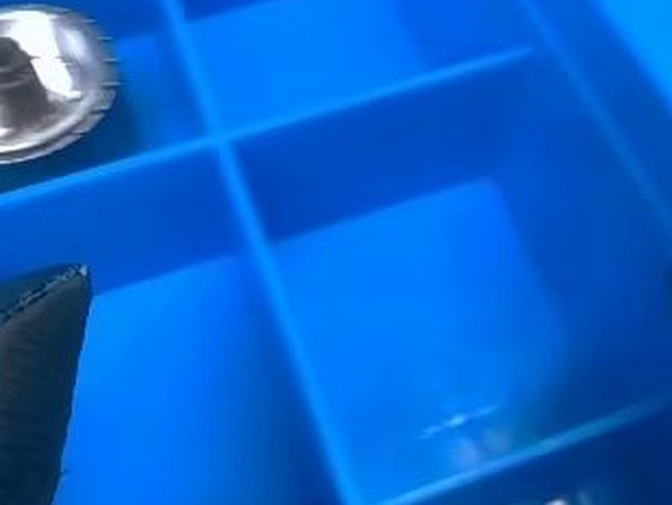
Estimate depth: point [490, 425]. [inches] No need to be exact.
Answer: Estimated at 5 in.
quick q: point [555, 290] under 4 in from the cam? Return a boolean.
Answer: false
Say the depth of point [416, 38]. [inches] No need to be exact.
Answer: I'd say 7 in.
What's the z-distance of point [336, 225] from the camera? [inches] No need to be exact.
Answer: Roughly 6 in.
Checking: how far is point [79, 116] from my camera right now? [inches] No need to be exact.
Answer: Around 5 in.
Tell me how far into the scene point [459, 342] sits, measured from the camera. [inches] No need to be exact.
Answer: About 6 in from the camera.
Camera-to-point [203, 325] range? [inches] No need to be exact.
Answer: Maybe 5 in.
